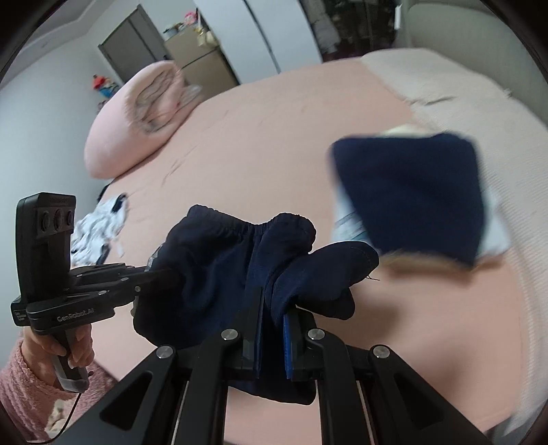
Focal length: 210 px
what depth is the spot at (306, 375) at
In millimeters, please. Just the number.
62
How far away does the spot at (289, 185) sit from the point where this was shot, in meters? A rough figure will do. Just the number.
0.39
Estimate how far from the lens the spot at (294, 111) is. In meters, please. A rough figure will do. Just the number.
0.57
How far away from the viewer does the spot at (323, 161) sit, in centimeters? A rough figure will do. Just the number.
40
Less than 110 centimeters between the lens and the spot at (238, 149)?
yes
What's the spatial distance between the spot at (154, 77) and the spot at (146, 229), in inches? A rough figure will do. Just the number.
36
